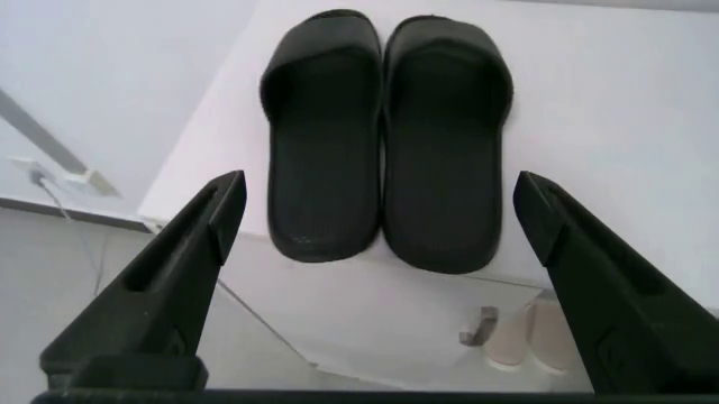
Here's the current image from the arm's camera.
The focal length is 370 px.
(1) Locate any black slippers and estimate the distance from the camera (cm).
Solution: (422, 157), 25 cm
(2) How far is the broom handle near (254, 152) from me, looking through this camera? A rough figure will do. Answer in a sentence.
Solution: There isn't a broom handle in this view.
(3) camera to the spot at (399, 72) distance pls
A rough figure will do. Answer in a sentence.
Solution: The image puts the spot at (399, 72) at a depth of 26 cm.
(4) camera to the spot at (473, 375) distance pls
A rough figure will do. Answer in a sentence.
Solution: The spot at (473, 375) sits 56 cm from the camera.
